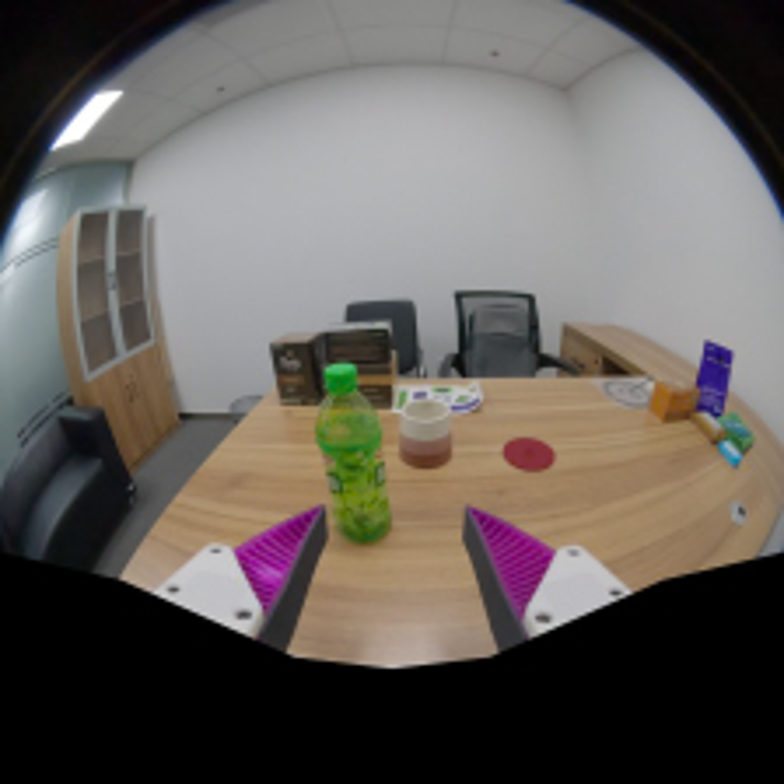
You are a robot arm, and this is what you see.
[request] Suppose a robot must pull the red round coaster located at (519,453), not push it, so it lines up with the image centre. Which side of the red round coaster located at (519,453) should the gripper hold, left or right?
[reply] left
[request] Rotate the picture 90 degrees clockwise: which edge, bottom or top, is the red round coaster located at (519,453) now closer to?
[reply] bottom
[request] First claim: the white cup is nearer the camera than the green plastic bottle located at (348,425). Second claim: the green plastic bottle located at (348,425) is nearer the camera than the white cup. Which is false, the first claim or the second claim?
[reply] the first claim
